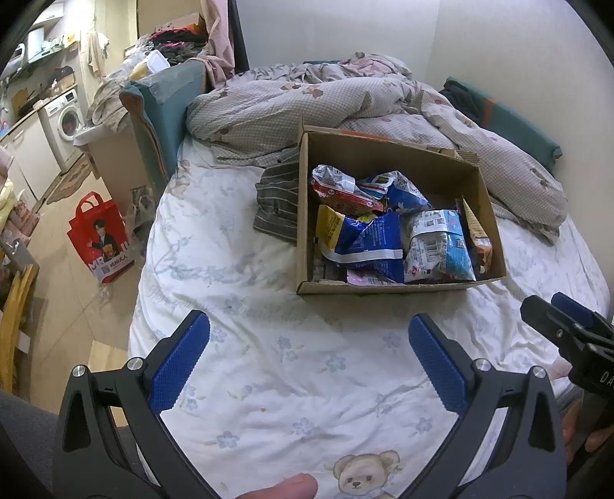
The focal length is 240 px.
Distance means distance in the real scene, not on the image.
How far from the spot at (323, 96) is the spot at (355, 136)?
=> 251 mm
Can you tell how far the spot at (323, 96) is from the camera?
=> 436 mm
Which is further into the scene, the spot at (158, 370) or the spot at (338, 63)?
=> the spot at (338, 63)
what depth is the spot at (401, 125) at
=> 543 mm
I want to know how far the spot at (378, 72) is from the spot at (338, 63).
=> 347 mm
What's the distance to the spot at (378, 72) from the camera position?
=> 1051 mm
